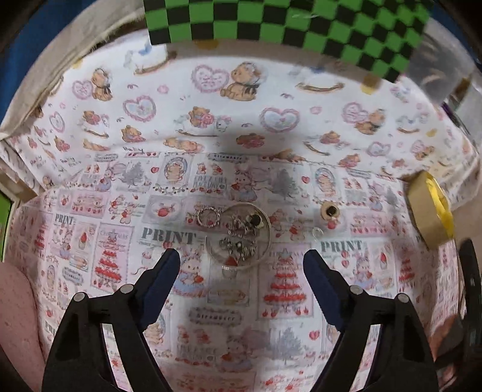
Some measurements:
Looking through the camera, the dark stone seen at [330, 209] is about 0.185 m away.
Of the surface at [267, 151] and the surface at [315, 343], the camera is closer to the surface at [315, 343].
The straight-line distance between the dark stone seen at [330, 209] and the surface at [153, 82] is 0.212 m.
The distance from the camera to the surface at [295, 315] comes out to 0.137 m.
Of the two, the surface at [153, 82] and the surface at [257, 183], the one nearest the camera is the surface at [153, 82].
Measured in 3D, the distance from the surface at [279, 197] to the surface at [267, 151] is 0.053 m.
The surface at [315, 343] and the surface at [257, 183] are 0.173 m apart.
